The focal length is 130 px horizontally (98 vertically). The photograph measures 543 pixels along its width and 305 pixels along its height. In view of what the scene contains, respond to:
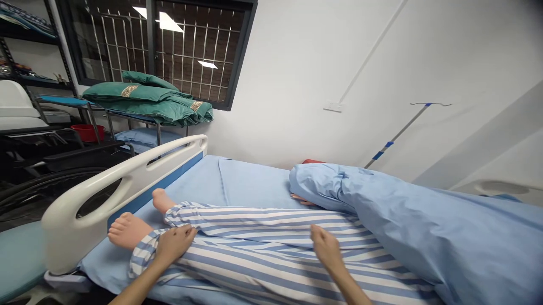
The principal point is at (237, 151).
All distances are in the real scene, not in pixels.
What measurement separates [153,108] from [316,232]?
49.45 inches

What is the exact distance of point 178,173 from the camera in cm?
73.5

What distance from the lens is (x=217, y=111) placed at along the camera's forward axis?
4.885ft

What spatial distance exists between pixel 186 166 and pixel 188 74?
2376 mm

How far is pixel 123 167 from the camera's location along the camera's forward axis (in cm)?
38.2

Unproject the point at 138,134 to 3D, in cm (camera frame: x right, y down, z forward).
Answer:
(-102.8, -23.4, 136.2)

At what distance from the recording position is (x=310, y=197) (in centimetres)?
68.2

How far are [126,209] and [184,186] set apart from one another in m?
0.260

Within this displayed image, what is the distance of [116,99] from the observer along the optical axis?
1.028m

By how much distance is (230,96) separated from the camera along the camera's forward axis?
4.308 ft

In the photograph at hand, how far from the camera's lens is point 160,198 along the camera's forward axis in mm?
433

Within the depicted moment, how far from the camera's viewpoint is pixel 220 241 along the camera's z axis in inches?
17.05

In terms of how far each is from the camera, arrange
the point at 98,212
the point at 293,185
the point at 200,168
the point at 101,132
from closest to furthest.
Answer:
the point at 98,212 → the point at 293,185 → the point at 200,168 → the point at 101,132

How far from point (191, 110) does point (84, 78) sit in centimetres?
148.2

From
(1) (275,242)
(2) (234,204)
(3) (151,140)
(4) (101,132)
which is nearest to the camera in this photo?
(1) (275,242)

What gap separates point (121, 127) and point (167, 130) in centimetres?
92.1

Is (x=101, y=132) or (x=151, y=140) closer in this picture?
(x=151, y=140)

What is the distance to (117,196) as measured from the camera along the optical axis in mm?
406

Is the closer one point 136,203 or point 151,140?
point 136,203

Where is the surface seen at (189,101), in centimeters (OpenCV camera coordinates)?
(-39.7, -54.7, 108.4)

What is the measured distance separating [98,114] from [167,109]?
1.423m

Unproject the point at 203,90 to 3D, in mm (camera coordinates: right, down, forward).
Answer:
(-558, -1313, 2126)

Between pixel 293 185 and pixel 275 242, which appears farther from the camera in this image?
pixel 293 185
